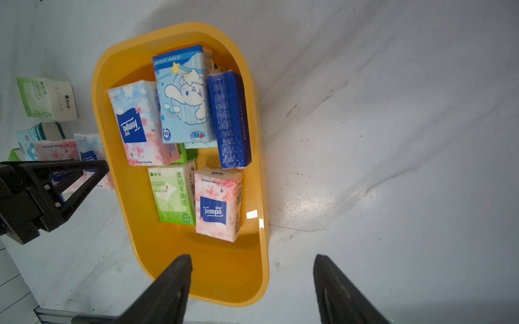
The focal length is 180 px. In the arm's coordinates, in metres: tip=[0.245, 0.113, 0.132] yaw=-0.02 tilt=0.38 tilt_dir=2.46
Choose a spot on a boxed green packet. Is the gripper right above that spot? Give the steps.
Boxed green packet: at (172, 193)
Going straight down, the gripper lands at: (285, 184)
Gap right in the picture: about -0.129 m
Gap up in the picture: about -0.015 m
Picture right, in the arm's axes = (cos(yaw), sin(yaw)) = (cos(-0.02), sin(-0.02)) = (1.000, -0.020)
Picture up, in the arm's axes = (-sin(yaw), cos(yaw)) = (0.020, 1.000)
Move = gap right * picture right + gap up * picture up = -0.129 * (1.000, -0.020) + (-0.015) * (0.020, 1.000) = (-0.129, -0.012) m
Goal = tip + move = (0.245, 0.113) + (-0.129, -0.012) = (0.116, 0.101) m
Distance to move = sqrt((-0.129)^2 + (-0.012)^2) = 0.130 m
Lined up (within 0.02 m)? 0.130 >= 0.02, so no
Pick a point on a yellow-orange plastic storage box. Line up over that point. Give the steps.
Yellow-orange plastic storage box: at (224, 269)
Going straight down, the gripper lands at: (285, 184)
Gap right in the picture: about -0.065 m
Gap up in the picture: about -0.099 m
Picture right, in the arm's axes = (cos(yaw), sin(yaw)) = (cos(-0.02), sin(-0.02)) = (1.000, -0.020)
Picture up, in the arm's axes = (-sin(yaw), cos(yaw)) = (0.020, 1.000)
Move = gap right * picture right + gap up * picture up = -0.065 * (1.000, -0.020) + (-0.099) * (0.020, 1.000) = (-0.067, -0.098) m
Goal = tip + move = (0.245, 0.113) + (-0.067, -0.098) = (0.178, 0.015) m
Distance to move = sqrt((-0.067)^2 + (-0.098)^2) = 0.119 m
Already lined up (within 0.02 m)? 0.119 >= 0.02, so no
